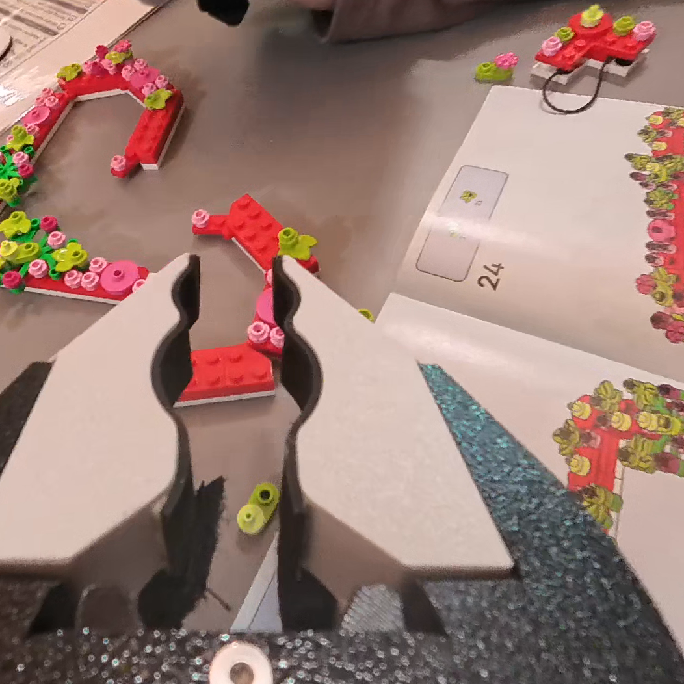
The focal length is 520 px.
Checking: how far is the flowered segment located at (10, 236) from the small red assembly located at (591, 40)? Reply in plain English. About 26.5 cm.
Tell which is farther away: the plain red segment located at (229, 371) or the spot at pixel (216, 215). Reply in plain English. Farther: the spot at pixel (216, 215)
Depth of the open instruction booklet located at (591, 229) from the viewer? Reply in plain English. I'd estimate 20.1 cm.
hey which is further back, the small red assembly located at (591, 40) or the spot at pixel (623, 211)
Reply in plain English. I think the small red assembly located at (591, 40).
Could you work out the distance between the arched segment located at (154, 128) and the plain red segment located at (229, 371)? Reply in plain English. I'd say 14.5 cm.
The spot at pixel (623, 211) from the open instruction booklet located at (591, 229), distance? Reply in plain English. Around 1.5 cm, point to point.
